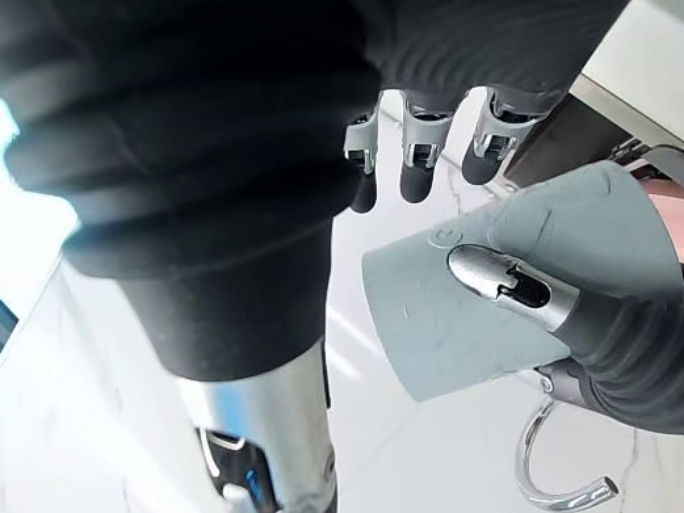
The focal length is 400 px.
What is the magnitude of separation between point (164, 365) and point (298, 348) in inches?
0.90

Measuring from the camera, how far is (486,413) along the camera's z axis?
1.942ft

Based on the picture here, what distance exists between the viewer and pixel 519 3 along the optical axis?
6.7 cm

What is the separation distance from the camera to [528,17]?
0.228 feet

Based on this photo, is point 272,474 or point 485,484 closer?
point 272,474

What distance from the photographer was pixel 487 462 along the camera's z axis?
0.586 metres

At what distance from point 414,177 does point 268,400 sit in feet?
0.545

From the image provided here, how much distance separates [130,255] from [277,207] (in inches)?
0.80

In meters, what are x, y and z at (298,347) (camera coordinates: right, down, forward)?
(-0.007, 0.015, 0.063)

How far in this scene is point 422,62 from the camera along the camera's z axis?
0.254ft

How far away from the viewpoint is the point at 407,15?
64mm

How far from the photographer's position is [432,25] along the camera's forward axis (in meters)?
0.068

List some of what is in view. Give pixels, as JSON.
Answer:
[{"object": "cup", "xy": [418, 310]}]

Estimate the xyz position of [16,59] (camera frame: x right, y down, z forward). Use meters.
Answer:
(-0.035, -0.021, 0.042)

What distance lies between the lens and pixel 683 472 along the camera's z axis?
546 millimetres

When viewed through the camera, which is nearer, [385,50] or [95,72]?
[95,72]

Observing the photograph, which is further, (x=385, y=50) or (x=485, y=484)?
(x=485, y=484)

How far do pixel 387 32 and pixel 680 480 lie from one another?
2.448ft
